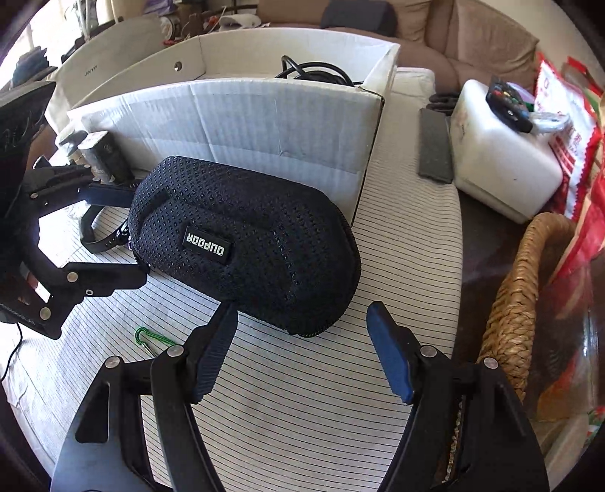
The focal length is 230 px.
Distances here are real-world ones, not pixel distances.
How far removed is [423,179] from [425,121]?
0.421 ft

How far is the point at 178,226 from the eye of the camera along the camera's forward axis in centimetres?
12.9

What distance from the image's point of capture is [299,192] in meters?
0.123

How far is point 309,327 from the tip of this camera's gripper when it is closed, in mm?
12

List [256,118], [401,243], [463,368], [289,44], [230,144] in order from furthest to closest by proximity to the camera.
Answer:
[289,44] > [401,243] > [230,144] > [256,118] > [463,368]

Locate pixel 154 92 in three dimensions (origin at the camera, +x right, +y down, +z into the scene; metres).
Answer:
(-0.100, -0.104, 0.112)

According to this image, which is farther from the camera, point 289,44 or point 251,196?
point 289,44

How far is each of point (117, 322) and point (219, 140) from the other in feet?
0.535

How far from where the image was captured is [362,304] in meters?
0.152

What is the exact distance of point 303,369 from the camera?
0.131 m

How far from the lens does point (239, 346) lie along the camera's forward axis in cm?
13.8

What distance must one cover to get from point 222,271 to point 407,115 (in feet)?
1.094

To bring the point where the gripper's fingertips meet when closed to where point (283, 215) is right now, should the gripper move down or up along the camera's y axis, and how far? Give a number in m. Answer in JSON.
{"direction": "up", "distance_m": 0.051}

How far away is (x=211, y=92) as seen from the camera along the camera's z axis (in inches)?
4.15

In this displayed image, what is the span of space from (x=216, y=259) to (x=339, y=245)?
0.219 ft

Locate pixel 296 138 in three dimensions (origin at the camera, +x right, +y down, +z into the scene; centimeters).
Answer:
(-0.2, -5.8, 11.9)

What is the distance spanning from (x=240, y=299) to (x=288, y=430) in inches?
3.50

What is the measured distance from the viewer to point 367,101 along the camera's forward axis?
0.086 m

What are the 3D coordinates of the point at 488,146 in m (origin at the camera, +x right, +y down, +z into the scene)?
(0.171, -0.089, 0.147)

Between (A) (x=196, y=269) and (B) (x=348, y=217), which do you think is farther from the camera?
(B) (x=348, y=217)

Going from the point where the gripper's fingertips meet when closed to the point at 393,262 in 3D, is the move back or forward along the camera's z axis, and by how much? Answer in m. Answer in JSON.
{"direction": "forward", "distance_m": 0.038}

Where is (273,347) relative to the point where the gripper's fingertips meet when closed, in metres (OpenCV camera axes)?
(-0.018, 0.029, 0.008)

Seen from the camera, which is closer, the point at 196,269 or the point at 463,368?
the point at 463,368

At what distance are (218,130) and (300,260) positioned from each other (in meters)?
0.097

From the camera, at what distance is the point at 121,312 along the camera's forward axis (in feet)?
0.474

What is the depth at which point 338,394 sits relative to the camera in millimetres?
122

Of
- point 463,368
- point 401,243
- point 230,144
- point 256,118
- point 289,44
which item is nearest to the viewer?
point 463,368
